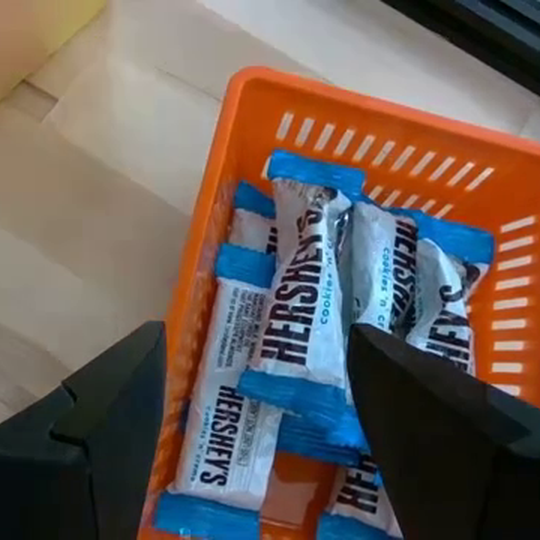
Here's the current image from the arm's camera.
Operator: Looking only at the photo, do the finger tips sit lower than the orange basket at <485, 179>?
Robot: Yes.
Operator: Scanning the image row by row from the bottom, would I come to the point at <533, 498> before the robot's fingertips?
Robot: Yes.
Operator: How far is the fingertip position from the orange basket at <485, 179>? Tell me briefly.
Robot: The gap is 109 millimetres.
